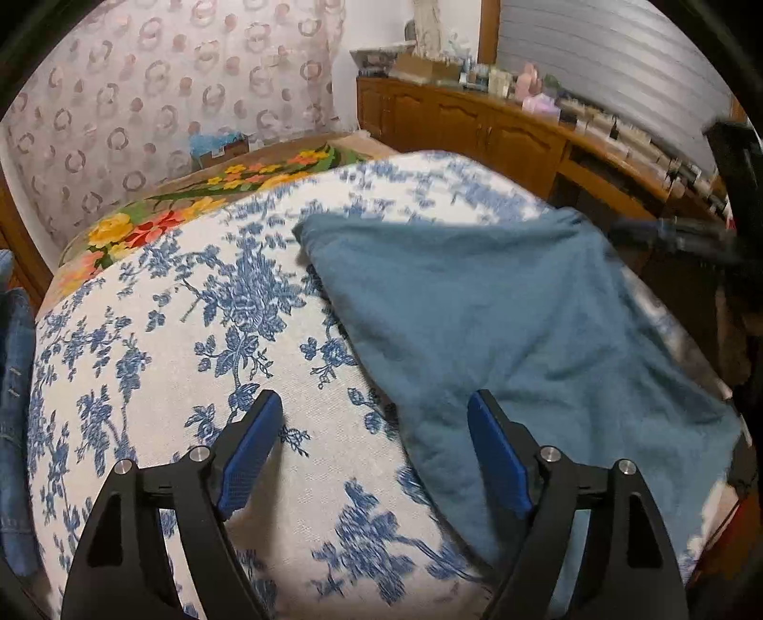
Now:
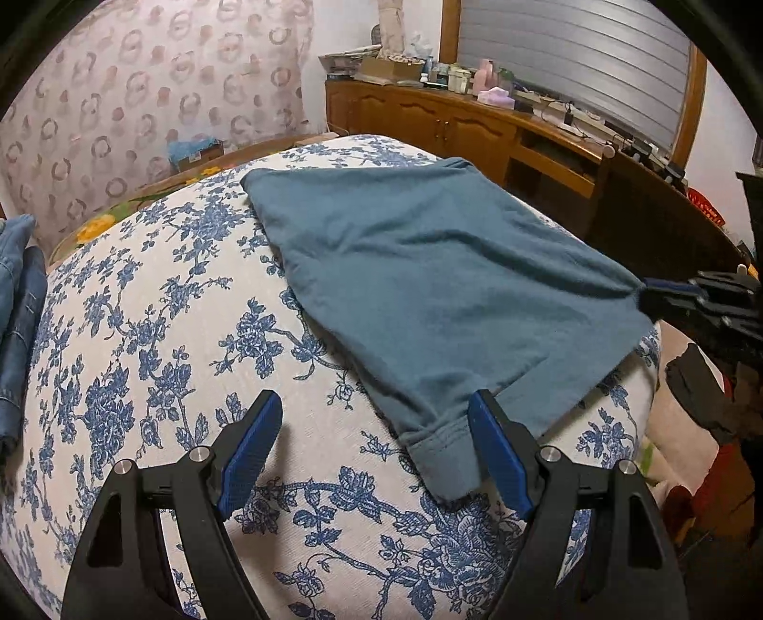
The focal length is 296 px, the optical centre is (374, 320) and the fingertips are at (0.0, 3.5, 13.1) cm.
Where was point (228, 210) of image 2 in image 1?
[274, 272]
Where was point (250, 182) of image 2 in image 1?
[312, 236]
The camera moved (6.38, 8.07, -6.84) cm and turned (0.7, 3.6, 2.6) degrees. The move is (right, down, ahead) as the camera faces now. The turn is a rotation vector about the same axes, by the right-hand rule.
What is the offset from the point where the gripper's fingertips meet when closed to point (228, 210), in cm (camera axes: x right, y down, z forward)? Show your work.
In image 1: (274, 272)
Lens distortion: too large to triangulate
Estimated depth: about 24.6 cm
Right of the camera: about -14.1 cm
Down from the camera: about -10.7 cm
Offset = (right, down, depth) - fingertips = (-14.1, -10.7, 24.6) - (0.0, 3.5, 13.1) = (-14.1, -14.2, 11.5) cm
Between the fingers? no
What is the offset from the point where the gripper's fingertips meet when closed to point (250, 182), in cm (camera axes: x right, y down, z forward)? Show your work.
In image 1: (312, 236)
Lens distortion: too large to triangulate
Estimated depth: about 23.8 cm
Right of the camera: about -11.6 cm
Down from the camera: about -12.9 cm
Offset = (right, down, depth) - fingertips = (-11.6, -12.9, 23.8) - (0.0, 3.5, 13.1) = (-11.6, -16.4, 10.7) cm
Between the fingers? no
